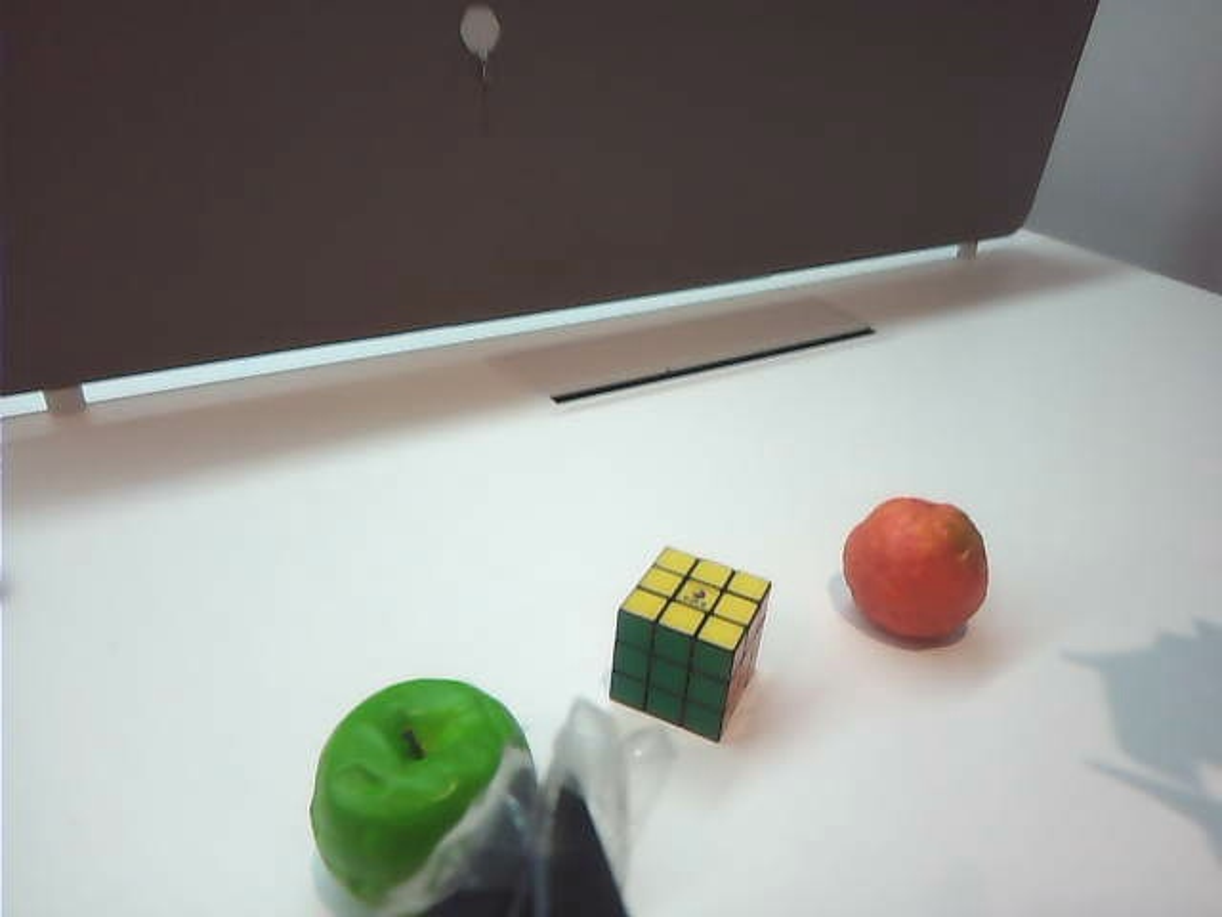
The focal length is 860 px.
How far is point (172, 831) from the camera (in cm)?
34.2
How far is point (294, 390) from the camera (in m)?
0.666
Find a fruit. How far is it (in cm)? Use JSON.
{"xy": [913, 554], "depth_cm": 44.3}
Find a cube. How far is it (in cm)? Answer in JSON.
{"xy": [690, 621], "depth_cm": 38.7}
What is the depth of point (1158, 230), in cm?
126.4
